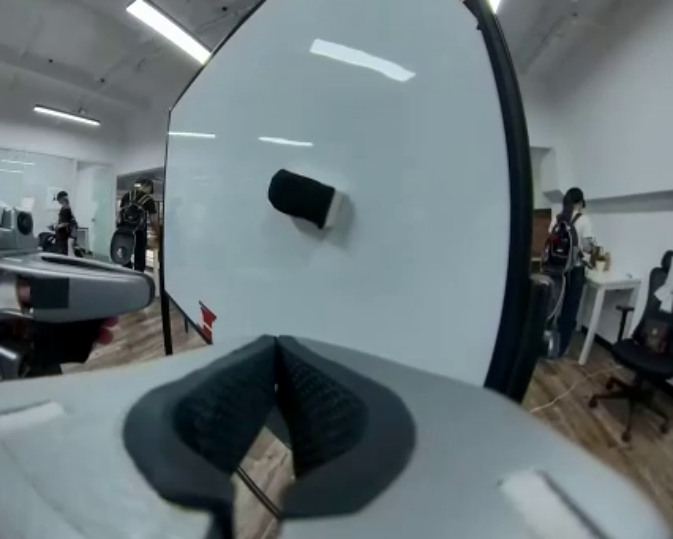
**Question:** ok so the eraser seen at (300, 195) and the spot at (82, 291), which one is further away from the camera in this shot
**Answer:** The eraser seen at (300, 195) lies farther out.

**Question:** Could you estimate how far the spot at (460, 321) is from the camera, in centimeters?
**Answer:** Close to 24 cm.

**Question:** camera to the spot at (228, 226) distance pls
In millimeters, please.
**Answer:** Looks like 501 mm.

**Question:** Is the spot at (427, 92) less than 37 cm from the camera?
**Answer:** Yes.

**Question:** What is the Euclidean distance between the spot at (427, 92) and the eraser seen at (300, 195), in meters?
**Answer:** They're about 0.19 m apart.

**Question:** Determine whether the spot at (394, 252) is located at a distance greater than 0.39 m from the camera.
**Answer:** No.

